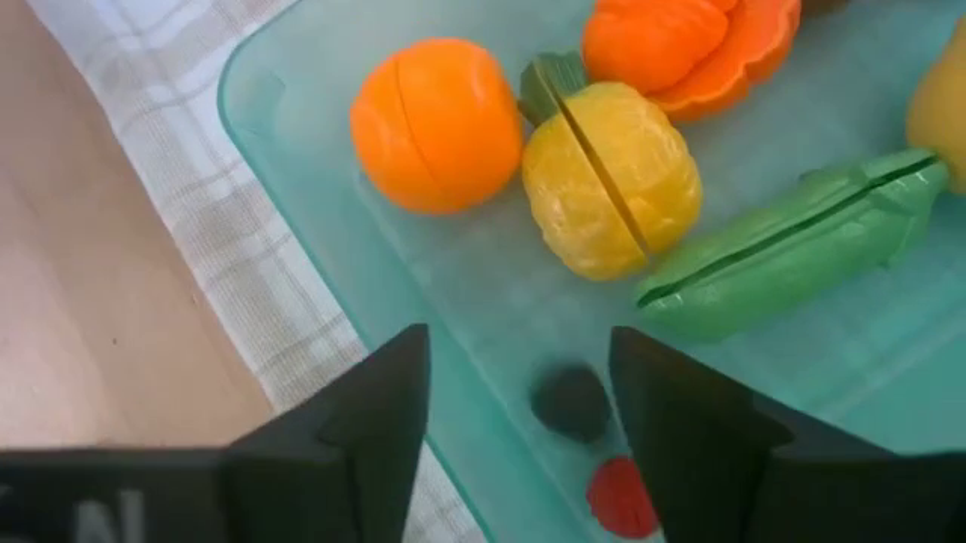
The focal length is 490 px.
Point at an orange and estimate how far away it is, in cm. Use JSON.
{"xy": [433, 119], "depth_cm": 13.6}
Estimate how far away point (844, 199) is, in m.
0.14
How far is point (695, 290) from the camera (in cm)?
14.4
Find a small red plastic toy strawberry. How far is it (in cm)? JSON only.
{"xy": [619, 498], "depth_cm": 15.1}
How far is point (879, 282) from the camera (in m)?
0.16
